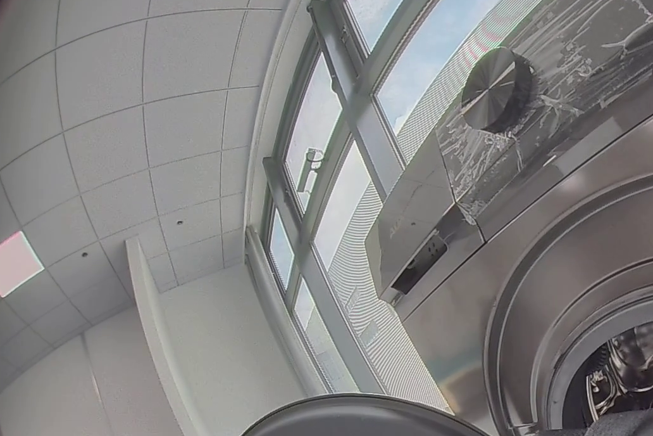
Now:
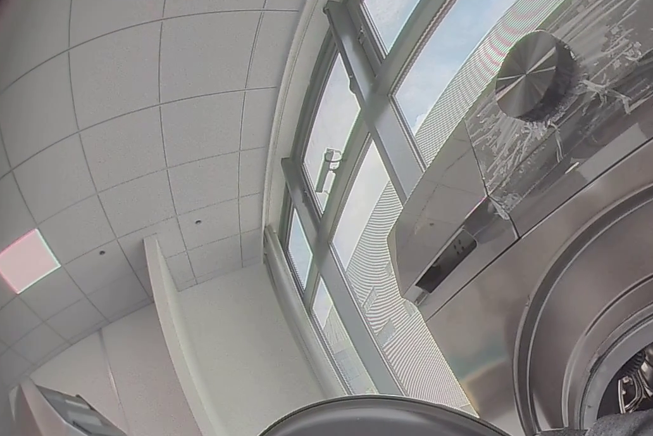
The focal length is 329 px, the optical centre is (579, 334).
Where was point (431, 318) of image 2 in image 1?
[406, 319]
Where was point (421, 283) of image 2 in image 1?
[396, 285]
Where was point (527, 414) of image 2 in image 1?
[499, 411]
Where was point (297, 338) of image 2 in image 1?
[280, 340]
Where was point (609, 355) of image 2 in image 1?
[570, 352]
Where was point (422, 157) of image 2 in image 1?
[402, 155]
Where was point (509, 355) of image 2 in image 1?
[483, 355]
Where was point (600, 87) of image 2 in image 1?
[554, 101]
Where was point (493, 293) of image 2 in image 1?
[463, 294]
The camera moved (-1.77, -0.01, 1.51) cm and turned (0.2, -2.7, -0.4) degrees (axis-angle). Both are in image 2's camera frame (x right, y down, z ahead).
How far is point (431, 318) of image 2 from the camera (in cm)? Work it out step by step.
In image 1: (406, 319)
Lens distortion: too large to triangulate
Depth ≈ 37.5 cm
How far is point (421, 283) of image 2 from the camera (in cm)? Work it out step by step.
In image 1: (396, 285)
Lens distortion: too large to triangulate
Depth ≈ 34.3 cm
